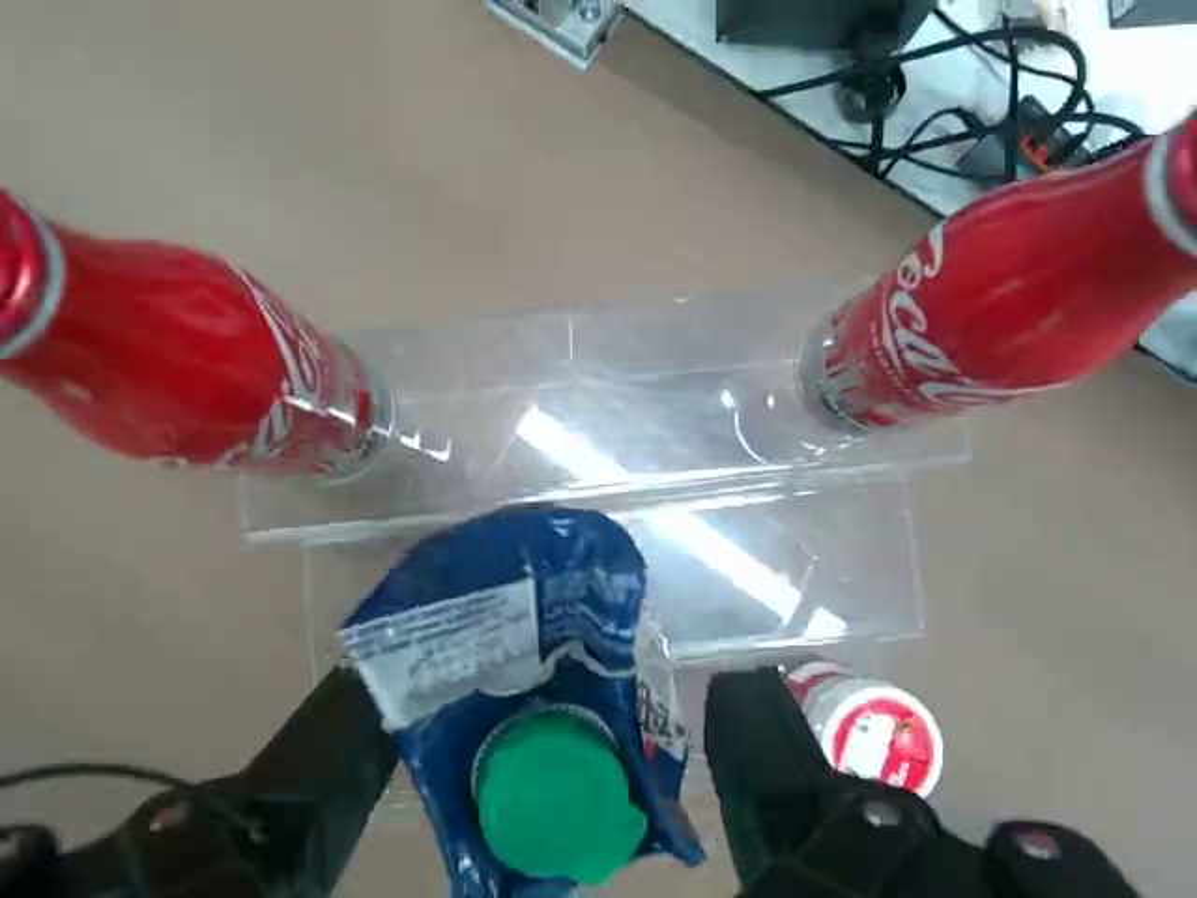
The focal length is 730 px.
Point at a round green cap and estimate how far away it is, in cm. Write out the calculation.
Position in the image: (547, 805)
Endpoints: (483, 837), (624, 767)
Size in pixels = √((624 − 483)² + (837 − 767)²) = 157 px
Physical size ≈ 3.0 cm
Distance from the camera = focal length × physical size / size in pixels = 730 × 3.0 / 157 = 13.9 cm
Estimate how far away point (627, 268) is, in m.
0.440
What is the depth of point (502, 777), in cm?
14.0
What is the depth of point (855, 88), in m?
0.450
